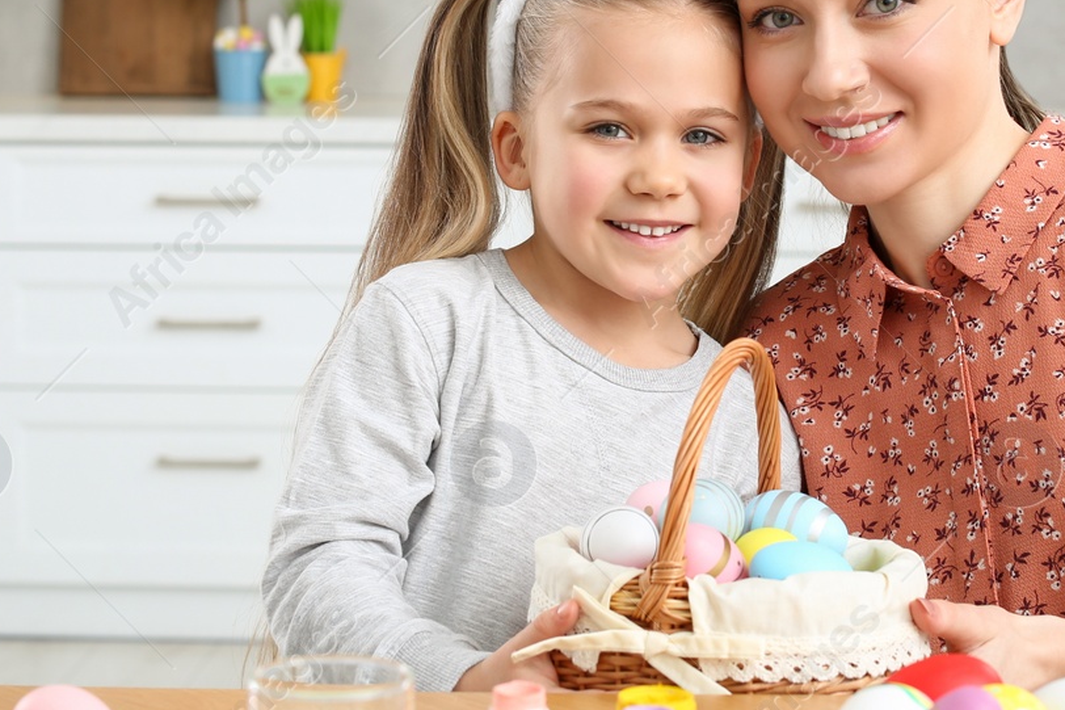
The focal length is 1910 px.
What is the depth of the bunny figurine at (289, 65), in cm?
352.9
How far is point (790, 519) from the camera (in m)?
1.332
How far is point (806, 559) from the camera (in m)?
1.211
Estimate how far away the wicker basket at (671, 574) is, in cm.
112.2
